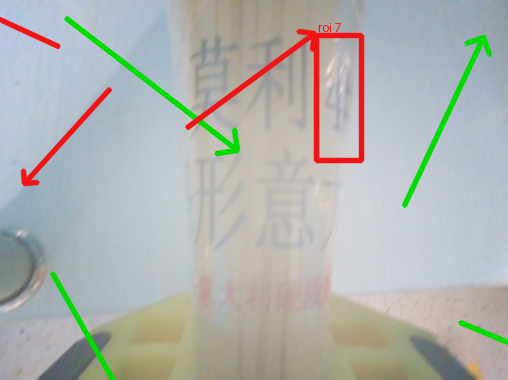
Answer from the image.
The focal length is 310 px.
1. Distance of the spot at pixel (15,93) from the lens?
13.2 cm
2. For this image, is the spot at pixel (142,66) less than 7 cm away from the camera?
No
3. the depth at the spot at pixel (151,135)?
13.7 cm
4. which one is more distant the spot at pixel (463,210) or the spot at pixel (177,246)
The spot at pixel (463,210)
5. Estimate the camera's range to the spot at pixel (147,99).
14.0 cm
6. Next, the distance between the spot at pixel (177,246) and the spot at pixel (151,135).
5.1 cm
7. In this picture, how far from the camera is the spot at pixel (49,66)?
13.7 cm
